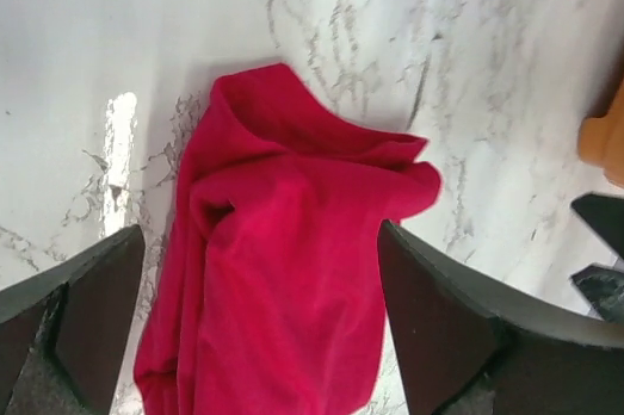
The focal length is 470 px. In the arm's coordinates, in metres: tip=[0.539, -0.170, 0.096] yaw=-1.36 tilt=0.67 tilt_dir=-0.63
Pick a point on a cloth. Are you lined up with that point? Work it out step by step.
Cloth: at (260, 350)
Spot straight below the gripper: (163, 143)
Error right in the image ≈ 0.017 m
Error up in the image ≈ -0.088 m
Image right, in the arm's axes = (cos(yaw), sin(yaw)) = (cos(-1.36), sin(-1.36)) = (0.209, -0.978)
Image up, in the arm's axes = (-sin(yaw), cos(yaw)) = (0.978, 0.209)
Move = error right × image right + error up × image up = 0.017 × (0.209, -0.978) + (-0.088) × (0.978, 0.209) = (-0.083, -0.035) m
Target = tip + move = (0.539, -0.170) + (-0.083, -0.035) = (0.456, -0.205) m
Distance to move = √((-0.083)² + (-0.035)²) = 0.090 m
Lined up (within 0.02 m)? 0.090 ≥ 0.02, so no
